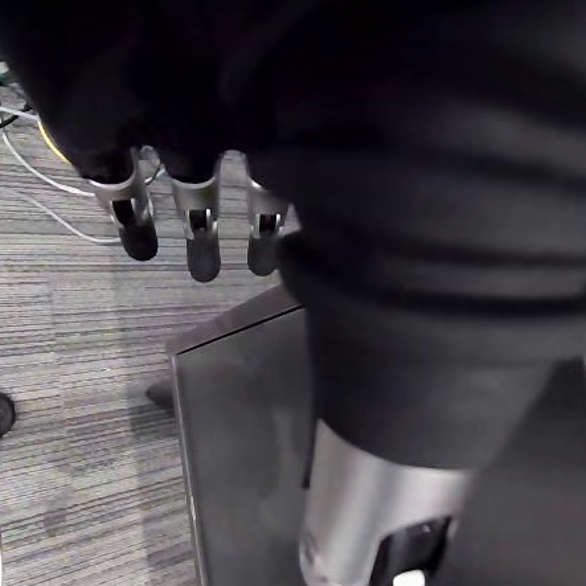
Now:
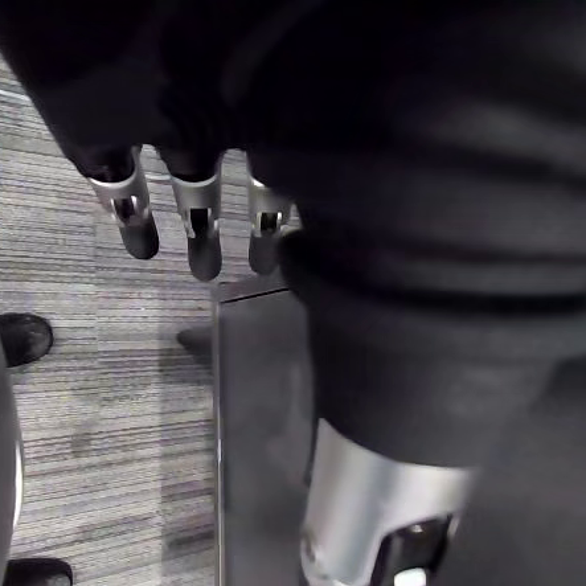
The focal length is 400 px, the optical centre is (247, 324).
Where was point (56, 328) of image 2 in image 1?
[18, 402]
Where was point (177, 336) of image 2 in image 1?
[147, 392]
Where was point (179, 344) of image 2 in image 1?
[149, 400]
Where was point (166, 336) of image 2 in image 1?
[134, 394]
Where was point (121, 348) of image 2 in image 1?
[88, 413]
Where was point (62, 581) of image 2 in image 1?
out of view
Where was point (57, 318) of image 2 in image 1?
[19, 391]
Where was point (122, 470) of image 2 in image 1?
[103, 543]
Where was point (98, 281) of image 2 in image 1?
[59, 347]
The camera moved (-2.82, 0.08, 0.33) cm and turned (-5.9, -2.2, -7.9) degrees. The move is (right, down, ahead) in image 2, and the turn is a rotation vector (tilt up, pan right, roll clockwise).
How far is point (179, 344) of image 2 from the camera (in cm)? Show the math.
Same point in image 1: (149, 400)
Lens distortion: small
Without the rotation = (149, 400) rotated by (5.9, 2.2, 7.9) degrees = (160, 345)
Disparity in x = 160 - 179 = -19 px
Pixels from centre = 160 - 247 = -87 px
Depth = (focal length * move right - pixels from centre * move ahead) / disparity = (400 * (-2.82) - (-87) * 0.33) / (-19) = (-1128 - (-28.71)) / (-19) = -1099.29 / (-19) = 57.9 cm
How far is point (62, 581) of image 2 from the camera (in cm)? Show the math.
Same point in image 1: out of view, so can't triangulate
Estimated depth ≈ 51.6 cm
